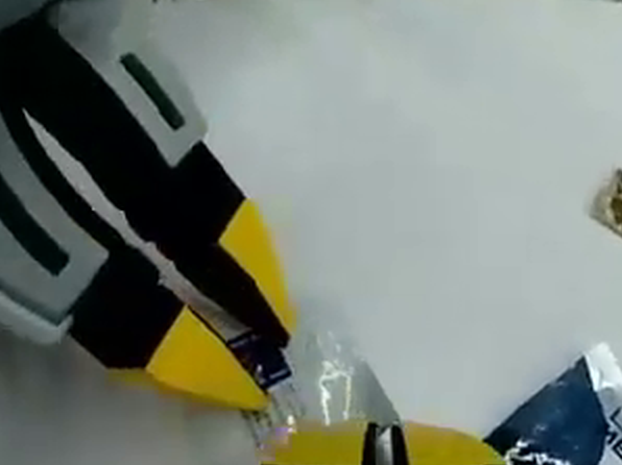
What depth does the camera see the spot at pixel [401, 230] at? 190 millimeters.
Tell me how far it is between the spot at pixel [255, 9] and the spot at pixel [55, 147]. 238 millimeters.
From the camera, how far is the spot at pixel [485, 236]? 189 millimeters.
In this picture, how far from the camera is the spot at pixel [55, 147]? 230 millimeters.
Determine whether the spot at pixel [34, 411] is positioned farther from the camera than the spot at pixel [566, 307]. No.
